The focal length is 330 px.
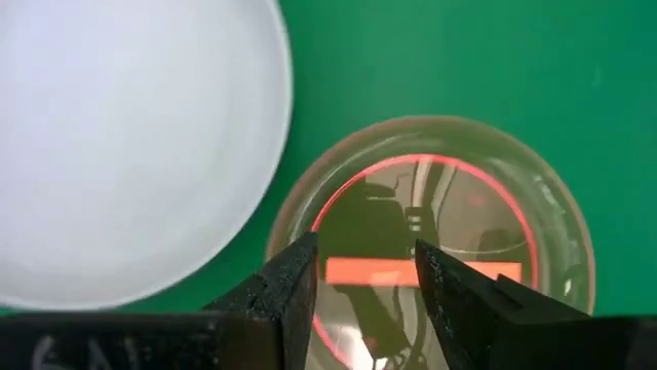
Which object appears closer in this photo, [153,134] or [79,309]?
[79,309]

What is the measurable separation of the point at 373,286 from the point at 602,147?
0.136 m

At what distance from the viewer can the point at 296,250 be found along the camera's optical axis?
9.1 centimetres

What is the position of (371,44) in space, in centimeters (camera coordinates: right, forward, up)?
(2.1, 17.0, 7.4)

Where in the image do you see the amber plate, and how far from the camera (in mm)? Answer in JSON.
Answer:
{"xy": [452, 195], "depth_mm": 167}

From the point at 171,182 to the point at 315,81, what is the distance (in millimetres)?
89

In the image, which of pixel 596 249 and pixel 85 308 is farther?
pixel 596 249

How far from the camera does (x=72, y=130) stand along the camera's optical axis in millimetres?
169

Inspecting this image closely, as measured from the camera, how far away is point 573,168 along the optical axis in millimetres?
167

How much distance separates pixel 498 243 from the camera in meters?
0.166

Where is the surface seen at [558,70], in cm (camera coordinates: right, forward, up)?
(11.6, 16.8, 6.1)

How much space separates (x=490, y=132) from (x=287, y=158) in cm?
10.3

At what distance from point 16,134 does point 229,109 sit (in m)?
0.111

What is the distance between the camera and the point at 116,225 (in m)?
0.166

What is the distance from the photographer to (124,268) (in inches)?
6.20

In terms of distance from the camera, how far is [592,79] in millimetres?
168

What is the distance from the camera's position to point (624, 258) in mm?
166
